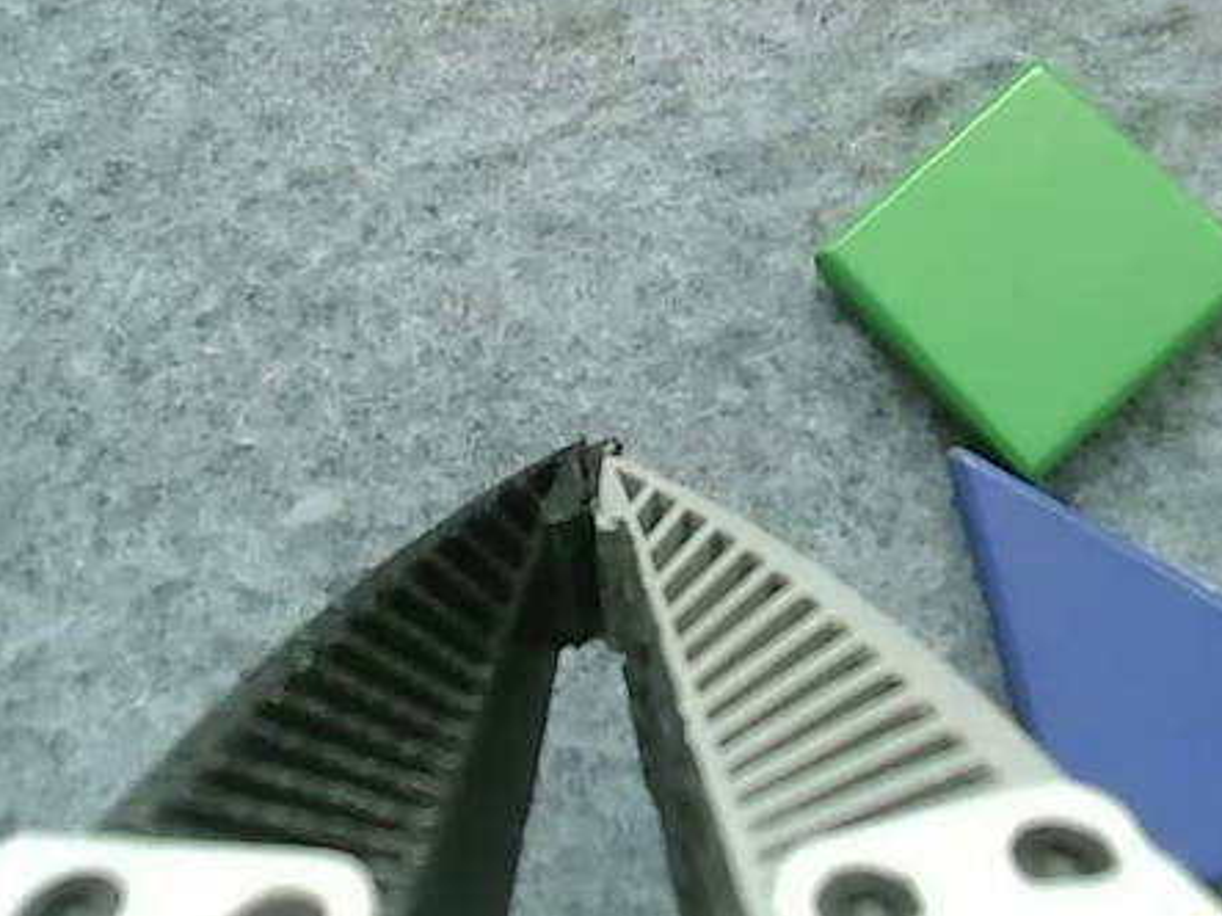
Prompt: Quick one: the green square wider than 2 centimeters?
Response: yes

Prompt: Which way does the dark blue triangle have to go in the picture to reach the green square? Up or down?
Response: up

